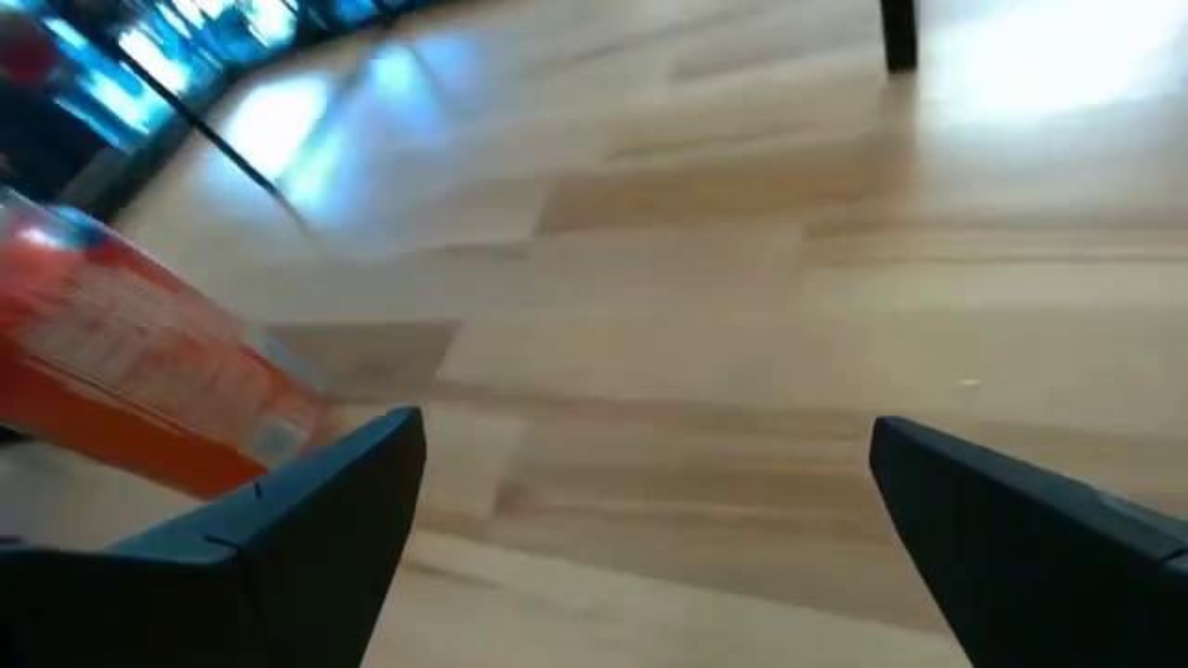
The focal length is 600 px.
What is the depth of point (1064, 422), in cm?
14.3
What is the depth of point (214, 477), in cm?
21.4
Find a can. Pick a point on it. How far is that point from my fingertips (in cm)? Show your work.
Where the fingertips would meet: pixel (663, 436), depth ≈ 10.9 cm
Can: pixel (130, 381), depth ≈ 18.2 cm
Forward = object depth − fingertip depth = 18.2 − 10.9 = 7.3 cm
Right of the fingertips ≈ -15.6 cm
Down from the fingertips ≈ -0.4 cm
Total distance = √(forward² + right² + down²) = √(7.3² + (-15.6)² + (-0.4)²) = 17.2 cm
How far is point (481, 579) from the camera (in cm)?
18.5
